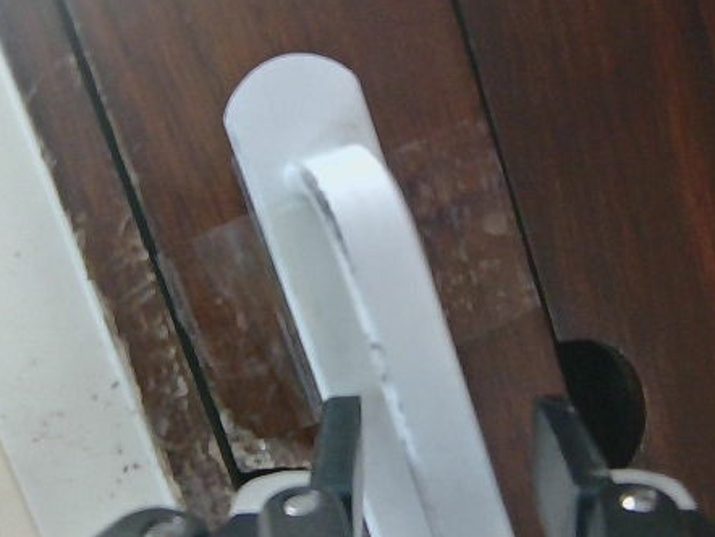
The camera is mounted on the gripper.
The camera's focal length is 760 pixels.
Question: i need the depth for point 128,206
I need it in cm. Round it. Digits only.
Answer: 16

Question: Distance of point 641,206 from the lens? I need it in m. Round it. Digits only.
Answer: 0.19

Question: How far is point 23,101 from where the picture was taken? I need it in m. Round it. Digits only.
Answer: 0.16

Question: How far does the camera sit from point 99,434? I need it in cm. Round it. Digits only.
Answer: 17

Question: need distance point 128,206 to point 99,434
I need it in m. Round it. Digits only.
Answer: 0.05

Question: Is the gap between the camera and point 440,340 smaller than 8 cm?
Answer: no

